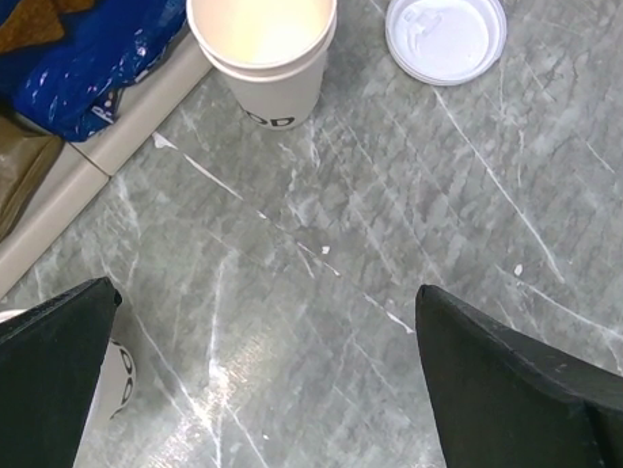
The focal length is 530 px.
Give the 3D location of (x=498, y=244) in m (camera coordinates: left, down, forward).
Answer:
(-0.139, 0.008, 0.403)

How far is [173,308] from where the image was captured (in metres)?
0.400

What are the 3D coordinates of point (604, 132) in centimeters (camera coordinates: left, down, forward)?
(-22.5, -7.8, 41.8)

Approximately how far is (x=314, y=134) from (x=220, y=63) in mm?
128

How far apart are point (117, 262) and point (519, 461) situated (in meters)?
0.372

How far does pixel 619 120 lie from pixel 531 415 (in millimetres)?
411

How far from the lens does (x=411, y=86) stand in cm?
43.1

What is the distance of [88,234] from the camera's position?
1.356ft

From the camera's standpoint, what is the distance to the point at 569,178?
16.20 inches

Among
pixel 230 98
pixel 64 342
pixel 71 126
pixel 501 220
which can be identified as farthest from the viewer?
pixel 230 98

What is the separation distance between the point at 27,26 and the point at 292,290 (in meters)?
0.284

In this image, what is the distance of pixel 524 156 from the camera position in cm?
41.6

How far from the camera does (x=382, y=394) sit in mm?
384

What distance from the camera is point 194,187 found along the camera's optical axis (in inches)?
16.49

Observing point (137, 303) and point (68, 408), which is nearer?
point (68, 408)

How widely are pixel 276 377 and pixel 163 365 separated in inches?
3.34

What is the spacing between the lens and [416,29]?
0.430 meters

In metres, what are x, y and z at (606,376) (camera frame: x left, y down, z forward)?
(-0.048, 0.023, 0.088)

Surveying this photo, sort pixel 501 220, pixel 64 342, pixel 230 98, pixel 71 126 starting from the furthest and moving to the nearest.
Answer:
1. pixel 230 98
2. pixel 501 220
3. pixel 71 126
4. pixel 64 342

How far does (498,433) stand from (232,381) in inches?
12.43

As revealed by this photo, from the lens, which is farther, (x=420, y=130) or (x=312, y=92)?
(x=420, y=130)

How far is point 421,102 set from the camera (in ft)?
1.403

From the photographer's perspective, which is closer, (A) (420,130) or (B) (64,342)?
(B) (64,342)
